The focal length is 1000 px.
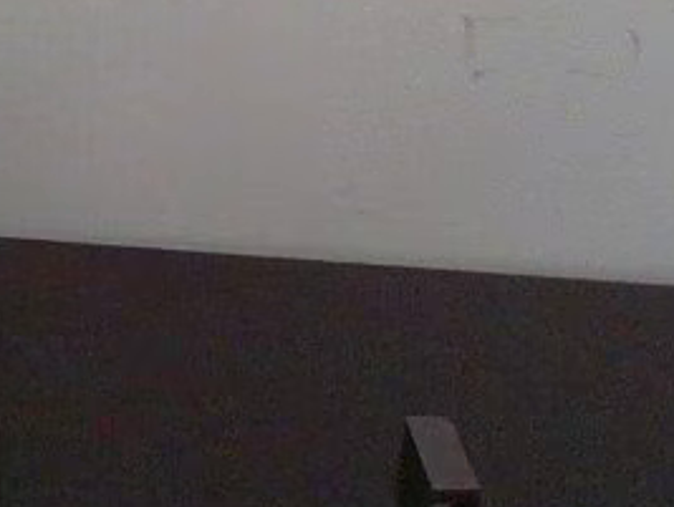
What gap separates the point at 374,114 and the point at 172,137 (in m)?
0.086

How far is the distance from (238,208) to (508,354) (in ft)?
0.418

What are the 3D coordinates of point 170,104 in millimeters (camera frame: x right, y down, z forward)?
(-70, -63, 412)

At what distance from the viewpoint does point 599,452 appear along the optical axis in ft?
1.214

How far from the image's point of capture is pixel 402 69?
1.324 feet

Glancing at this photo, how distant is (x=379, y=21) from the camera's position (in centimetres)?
39.1

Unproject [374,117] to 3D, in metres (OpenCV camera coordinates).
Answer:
(0.015, -0.057, 0.416)

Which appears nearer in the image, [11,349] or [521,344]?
[11,349]

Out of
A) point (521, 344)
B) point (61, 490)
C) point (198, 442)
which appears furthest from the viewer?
point (521, 344)

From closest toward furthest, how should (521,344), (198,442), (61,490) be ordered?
(61,490) → (198,442) → (521,344)

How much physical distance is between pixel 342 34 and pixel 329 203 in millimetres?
80

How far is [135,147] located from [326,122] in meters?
0.084

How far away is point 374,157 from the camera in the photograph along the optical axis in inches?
16.82

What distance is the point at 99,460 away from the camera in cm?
34.2

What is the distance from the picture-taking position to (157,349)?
1.279ft

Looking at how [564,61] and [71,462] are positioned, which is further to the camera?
[564,61]

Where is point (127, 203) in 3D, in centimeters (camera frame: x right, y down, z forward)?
(-9.4, -2.2, 44.1)

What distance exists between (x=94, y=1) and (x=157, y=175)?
3.32 inches

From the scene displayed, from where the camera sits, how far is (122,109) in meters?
0.414

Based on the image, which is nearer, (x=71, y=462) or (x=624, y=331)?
(x=71, y=462)

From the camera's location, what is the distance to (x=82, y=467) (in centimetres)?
33.8

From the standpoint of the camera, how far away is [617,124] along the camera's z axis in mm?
419

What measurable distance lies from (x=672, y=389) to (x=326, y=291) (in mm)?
133
